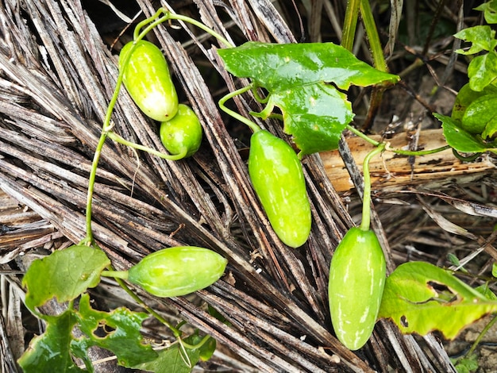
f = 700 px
1. Going by depth from the camera, is the green oval fruit at (356, 287) the nearer one relative to the wood strip at (401, 167)?
(1) Yes
(2) No
1
2. Range to the thin green stem at (91, 189)?
(1) 54.5 cm
(2) 92.7 cm
(3) 157.7 cm
(4) 32.0 cm
4
3. What distance separates the green leaf at (305, 86) from the wood strip at (401, 167)?
(1) 0.9 cm
(2) 3.9 cm
(3) 8.0 cm
(4) 1.9 cm
3
4. Could you estimate how far the green leaf at (305, 86) is from the camera?
(1) 20.5 cm
(2) 31.3 cm
2
5. Give the depth of point (286, 305) relative to the camera.
(1) 33.1 cm
(2) 10.2 cm
(3) 59.6 cm
(4) 18.3 cm
1
6. What's the range from the camera to point (473, 114)?
(1) 253.2 cm
(2) 32.8 cm
(3) 64.9 cm
(4) 128.1 cm
2
7. Is point (250, 266) less than 16 cm away from where the picture was taken?
(1) Yes
(2) No
2
